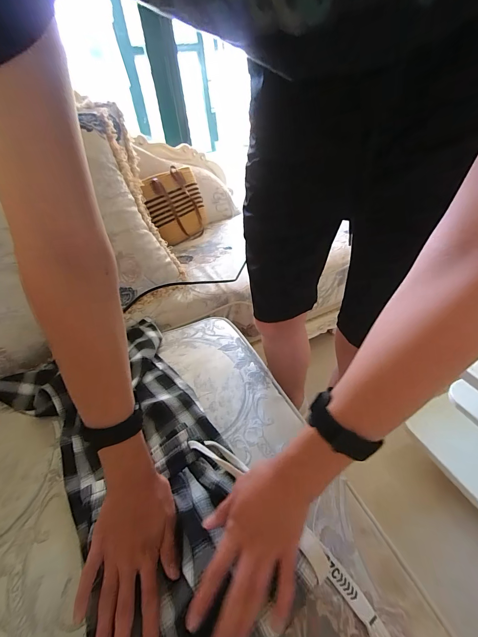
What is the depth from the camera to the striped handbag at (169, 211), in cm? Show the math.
Edge pixels: (170, 166), (198, 236)
Physical span across the view ≈ 29.4 cm
Apparent span = √((198 - 170)² + (236 - 166)²) = 75 px
Focal length ≈ 290 px
Distance from the camera = focal length · physical span / apparent span = 290 · 29.4 / 75 = 113.7 cm
